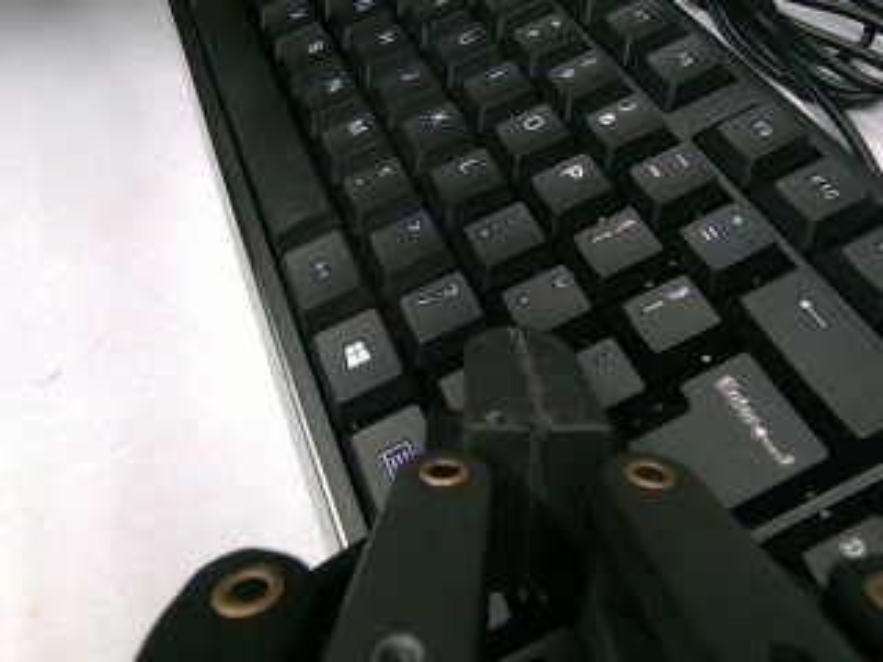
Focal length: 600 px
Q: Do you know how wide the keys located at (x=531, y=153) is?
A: 1.7 cm.
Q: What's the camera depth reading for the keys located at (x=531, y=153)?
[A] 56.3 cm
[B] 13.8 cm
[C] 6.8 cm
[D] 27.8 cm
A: B
